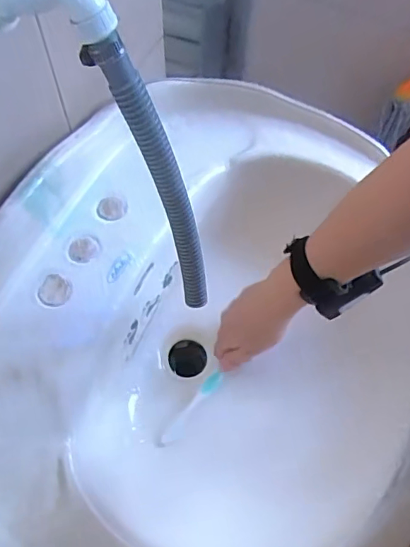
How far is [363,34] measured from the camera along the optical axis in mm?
1145

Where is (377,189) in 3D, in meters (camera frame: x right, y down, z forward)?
(0.138, -0.063, 0.398)

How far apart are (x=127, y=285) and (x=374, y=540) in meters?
0.311

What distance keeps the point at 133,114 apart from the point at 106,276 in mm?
194

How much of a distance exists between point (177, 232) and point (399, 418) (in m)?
0.314

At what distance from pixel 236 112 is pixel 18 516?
1.501 feet

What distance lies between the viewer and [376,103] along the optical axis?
121.9 centimetres

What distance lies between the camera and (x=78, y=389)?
42.1 cm

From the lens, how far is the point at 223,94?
55.9cm

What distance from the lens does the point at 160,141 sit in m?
0.329

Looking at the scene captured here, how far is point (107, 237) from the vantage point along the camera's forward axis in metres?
0.483

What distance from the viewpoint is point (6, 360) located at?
41.3 cm

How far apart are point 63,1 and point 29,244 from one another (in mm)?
238

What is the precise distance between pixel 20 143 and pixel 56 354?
191mm

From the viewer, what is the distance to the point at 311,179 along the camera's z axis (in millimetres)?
598

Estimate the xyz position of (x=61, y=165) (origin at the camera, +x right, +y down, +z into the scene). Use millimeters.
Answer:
(-133, -96, 465)

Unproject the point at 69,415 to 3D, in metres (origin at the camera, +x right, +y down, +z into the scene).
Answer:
(-0.117, 0.125, 0.408)

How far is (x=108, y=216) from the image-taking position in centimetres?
49.9
